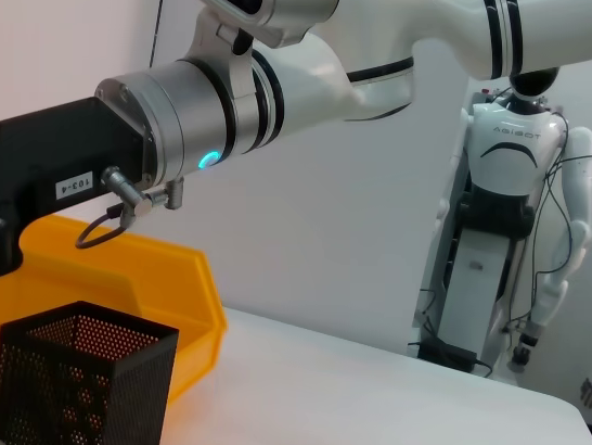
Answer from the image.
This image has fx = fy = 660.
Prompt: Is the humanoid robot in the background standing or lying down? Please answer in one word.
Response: Standing

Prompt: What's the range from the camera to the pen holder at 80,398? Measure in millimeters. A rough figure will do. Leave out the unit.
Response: 338

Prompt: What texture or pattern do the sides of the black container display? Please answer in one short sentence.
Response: Its sides are perforated with many small holes.

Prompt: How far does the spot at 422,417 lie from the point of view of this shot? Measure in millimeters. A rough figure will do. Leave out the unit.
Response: 642

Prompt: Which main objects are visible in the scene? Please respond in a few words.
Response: Robot arm, humanoid robot, bin, mesh container, table

